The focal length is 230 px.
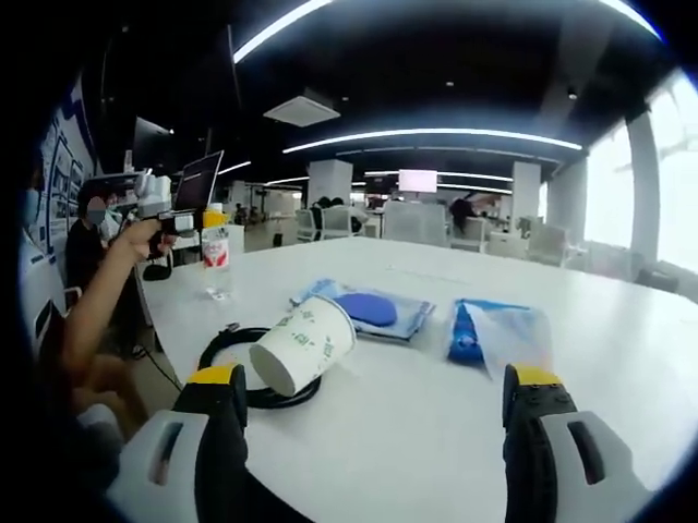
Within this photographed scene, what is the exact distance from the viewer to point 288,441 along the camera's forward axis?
13.1 centimetres

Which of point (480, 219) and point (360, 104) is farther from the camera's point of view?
point (360, 104)

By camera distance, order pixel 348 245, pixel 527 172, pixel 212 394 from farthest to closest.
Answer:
pixel 527 172, pixel 348 245, pixel 212 394

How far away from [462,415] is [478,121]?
4.432 meters

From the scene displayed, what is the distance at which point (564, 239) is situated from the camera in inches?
68.77

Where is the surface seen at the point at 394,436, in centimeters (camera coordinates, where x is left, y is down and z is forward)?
(-1.9, 13.5, 14.7)

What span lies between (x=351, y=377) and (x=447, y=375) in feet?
0.341

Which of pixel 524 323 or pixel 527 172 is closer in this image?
pixel 524 323

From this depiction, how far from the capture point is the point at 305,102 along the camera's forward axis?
2.647m

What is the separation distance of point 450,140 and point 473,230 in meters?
3.013

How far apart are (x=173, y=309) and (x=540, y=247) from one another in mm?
2823

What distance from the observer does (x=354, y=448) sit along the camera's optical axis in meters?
0.134

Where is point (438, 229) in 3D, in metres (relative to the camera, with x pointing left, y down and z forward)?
(-0.500, -0.265, 1.608)

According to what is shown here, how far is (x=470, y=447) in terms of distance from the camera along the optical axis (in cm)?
12.8

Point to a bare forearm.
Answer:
[93,317]

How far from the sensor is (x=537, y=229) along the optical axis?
2053mm

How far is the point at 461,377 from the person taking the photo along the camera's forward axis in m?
0.217

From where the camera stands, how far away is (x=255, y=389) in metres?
0.165
